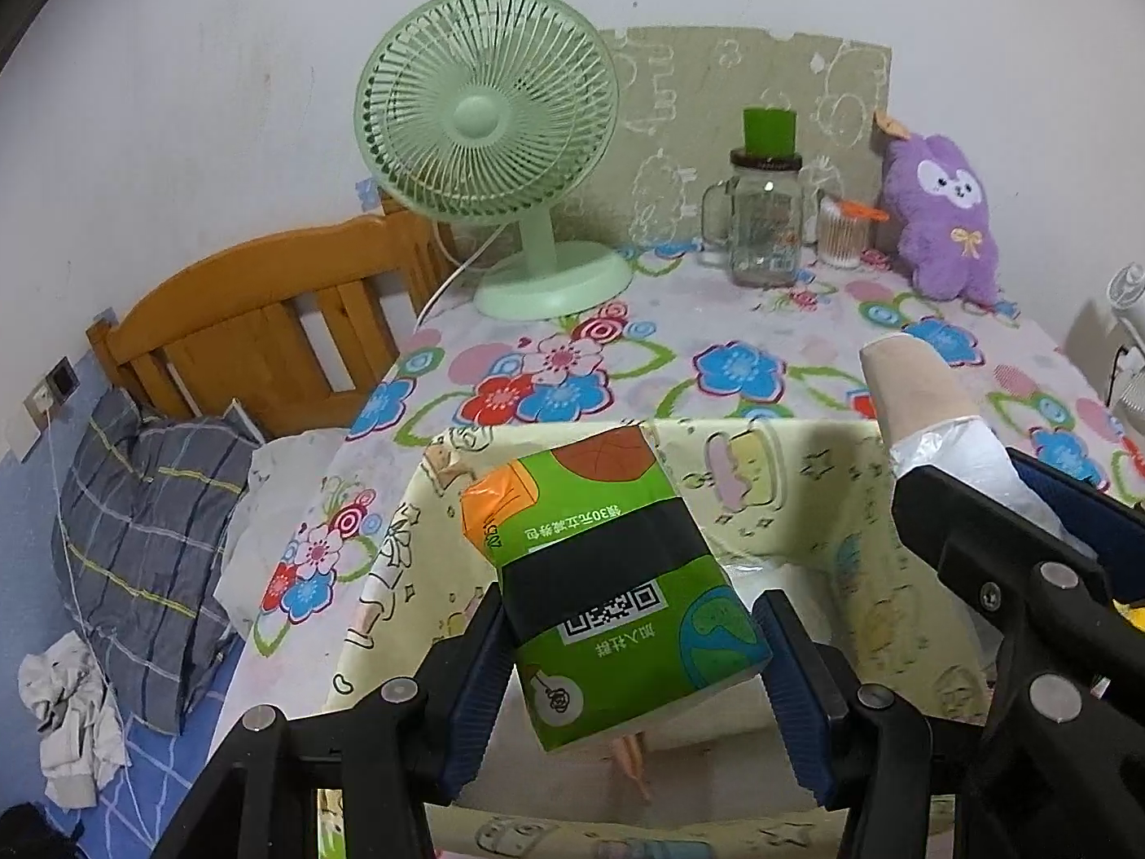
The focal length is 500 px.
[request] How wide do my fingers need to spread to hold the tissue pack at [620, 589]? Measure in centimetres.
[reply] Best guess: 4.8 centimetres.
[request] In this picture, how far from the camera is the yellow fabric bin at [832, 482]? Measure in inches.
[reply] Looks like 8.1 inches.
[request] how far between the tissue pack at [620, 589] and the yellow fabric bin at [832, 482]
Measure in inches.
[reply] It comes to 5.3 inches.
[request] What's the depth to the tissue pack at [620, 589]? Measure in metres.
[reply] Roughly 0.106 metres.
